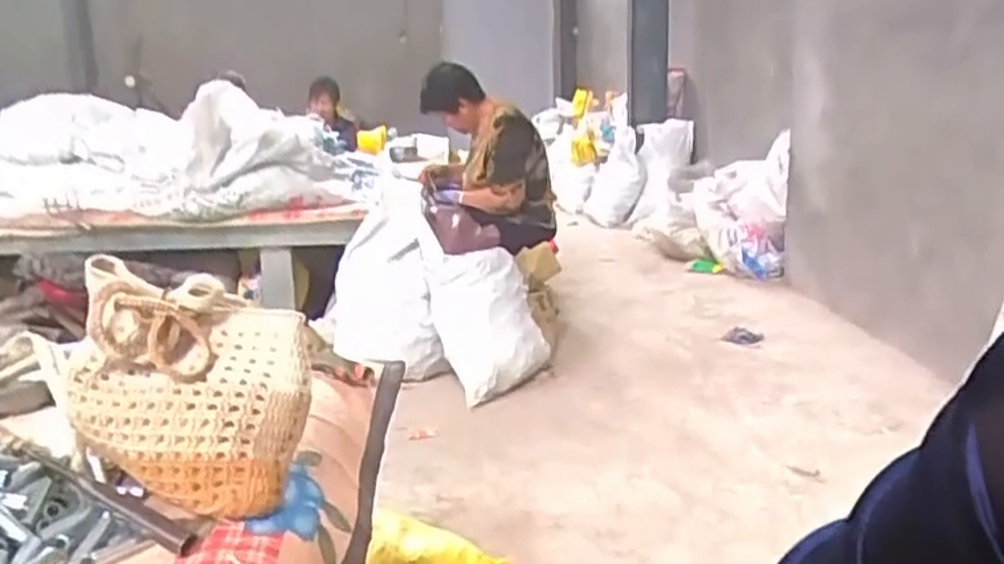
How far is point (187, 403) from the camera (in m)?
0.593
